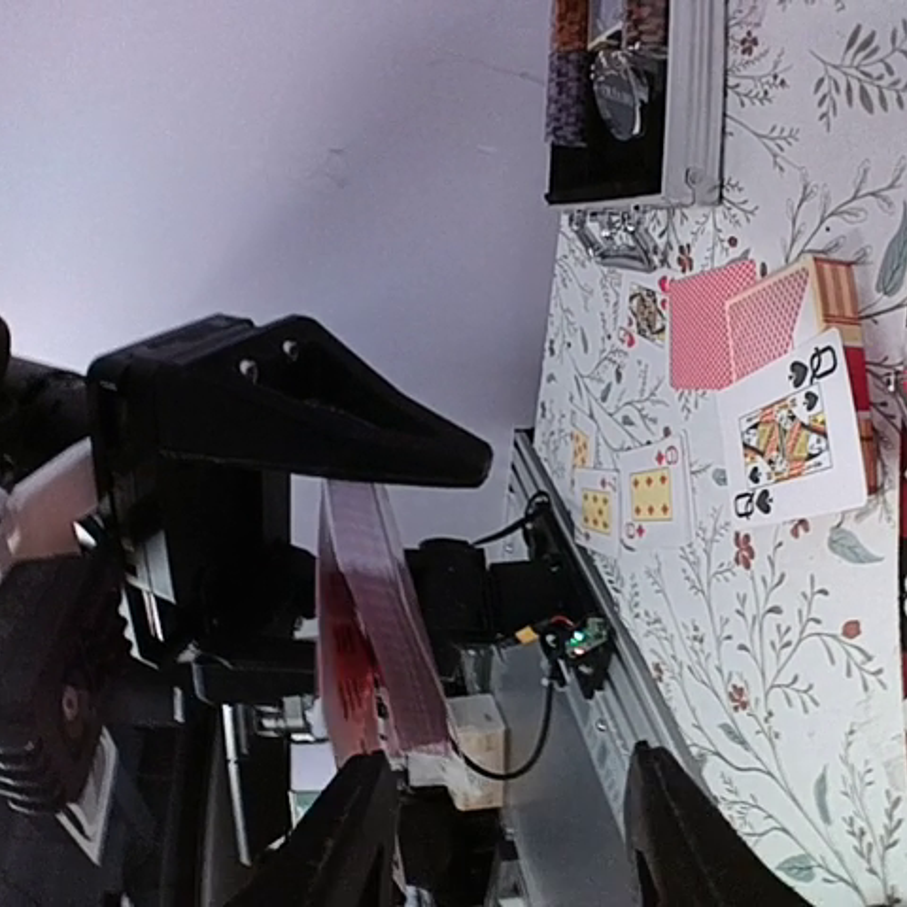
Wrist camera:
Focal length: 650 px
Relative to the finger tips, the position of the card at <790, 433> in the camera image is higher.
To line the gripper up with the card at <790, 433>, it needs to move 11.1 centimetres to the right.
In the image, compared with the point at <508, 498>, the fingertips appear lower.
